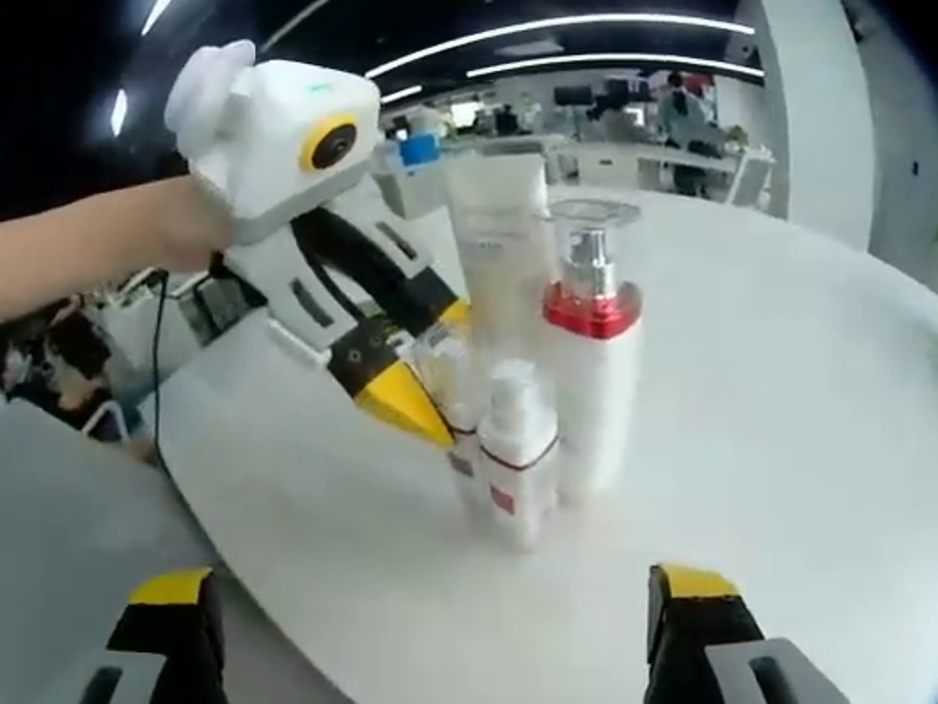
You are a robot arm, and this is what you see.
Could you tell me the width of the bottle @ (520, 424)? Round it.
around 0.03 metres

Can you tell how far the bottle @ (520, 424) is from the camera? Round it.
around 0.14 metres

